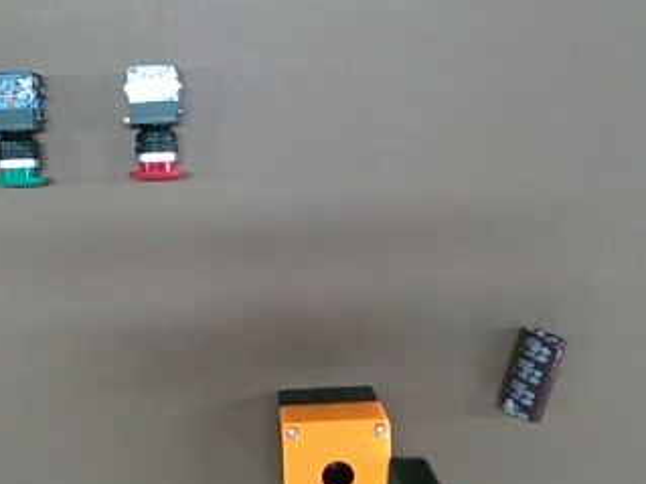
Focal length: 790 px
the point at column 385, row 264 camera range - 58.4 cm
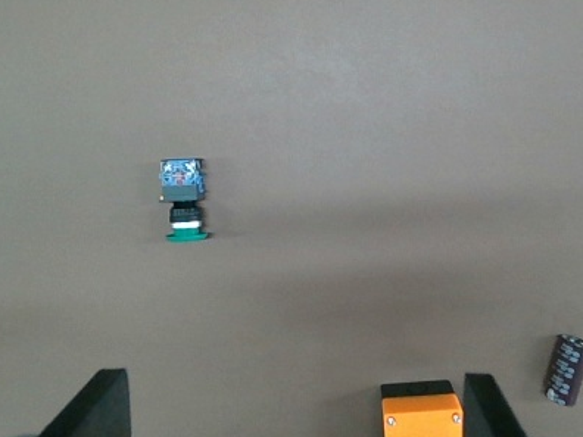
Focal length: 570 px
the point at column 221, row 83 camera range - 55.0 cm
